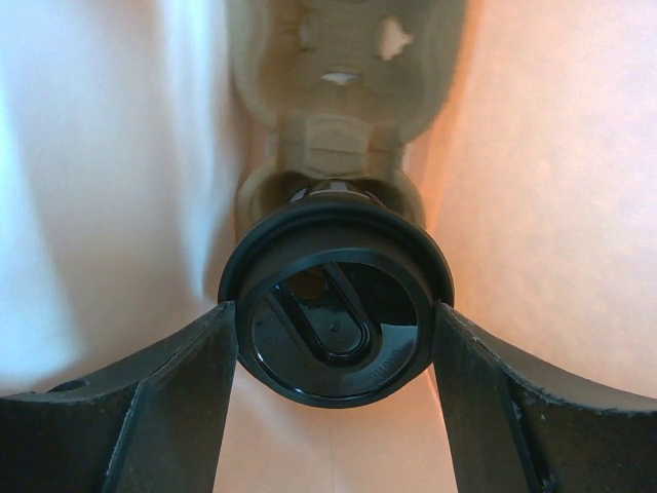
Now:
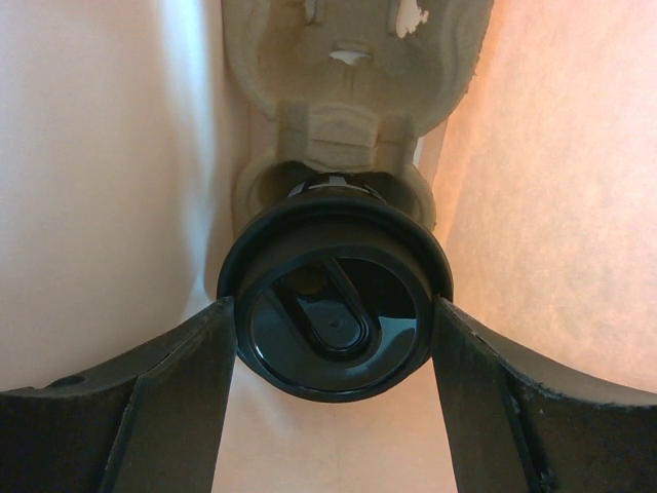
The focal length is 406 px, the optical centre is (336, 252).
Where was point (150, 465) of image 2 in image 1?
on the gripper
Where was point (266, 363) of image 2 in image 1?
moved
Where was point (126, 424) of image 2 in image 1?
on the gripper
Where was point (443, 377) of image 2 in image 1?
on the gripper
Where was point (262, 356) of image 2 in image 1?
moved
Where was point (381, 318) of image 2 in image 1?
moved
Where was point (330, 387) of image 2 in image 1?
moved
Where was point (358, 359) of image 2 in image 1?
moved
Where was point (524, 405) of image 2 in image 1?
on the gripper
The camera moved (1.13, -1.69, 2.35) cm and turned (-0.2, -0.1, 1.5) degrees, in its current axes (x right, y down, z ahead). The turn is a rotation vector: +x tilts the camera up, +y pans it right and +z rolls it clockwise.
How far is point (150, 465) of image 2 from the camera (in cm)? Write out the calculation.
Match in image 1: it moves with the camera, so can't triangulate
Estimated depth ≈ 7.3 cm
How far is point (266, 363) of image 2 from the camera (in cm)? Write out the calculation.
Match in image 1: it moved, so can't triangulate
Estimated depth ≈ 14.5 cm
